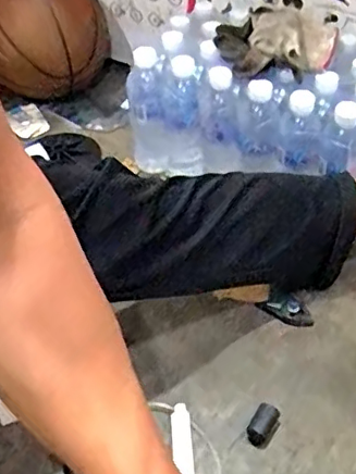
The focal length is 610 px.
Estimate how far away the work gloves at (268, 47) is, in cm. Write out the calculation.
Opposite edges: (213, 39), (336, 43)
True size ≈ 17.3 cm
Apparent size = √((336 − 213)² + (43 − 39)²) = 123 px
Depth = focal length × true size / apparent size = 610 × 17.3 / 123 = 85.8 cm
